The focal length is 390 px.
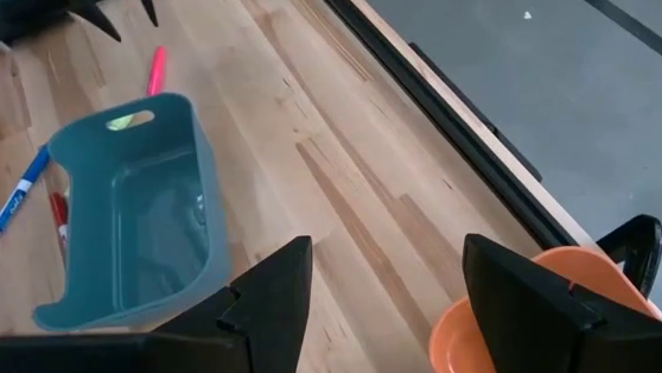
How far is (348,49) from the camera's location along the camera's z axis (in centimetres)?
48.5

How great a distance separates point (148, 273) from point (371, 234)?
0.737ft

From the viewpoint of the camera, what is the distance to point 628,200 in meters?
1.17

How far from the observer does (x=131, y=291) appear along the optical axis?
0.39 meters

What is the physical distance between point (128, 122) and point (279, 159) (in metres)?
0.16

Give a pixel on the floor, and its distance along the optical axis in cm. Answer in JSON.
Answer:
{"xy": [585, 77], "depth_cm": 140.3}

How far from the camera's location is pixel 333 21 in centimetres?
51.0

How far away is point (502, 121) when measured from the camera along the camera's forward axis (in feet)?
4.50

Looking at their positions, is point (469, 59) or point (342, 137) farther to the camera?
point (469, 59)

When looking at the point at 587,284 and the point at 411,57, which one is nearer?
the point at 587,284

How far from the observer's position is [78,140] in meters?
0.40

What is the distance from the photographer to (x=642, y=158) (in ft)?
4.03

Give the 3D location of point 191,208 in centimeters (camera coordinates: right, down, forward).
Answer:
(-14.6, 2.3, 41.5)

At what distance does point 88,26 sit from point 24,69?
0.10 meters

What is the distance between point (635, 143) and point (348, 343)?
55.99 inches

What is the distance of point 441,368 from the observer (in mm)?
264

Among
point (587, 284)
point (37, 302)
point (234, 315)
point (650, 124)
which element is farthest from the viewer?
point (650, 124)

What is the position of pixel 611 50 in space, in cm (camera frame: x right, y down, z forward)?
(112.0, -54.3, 144.4)
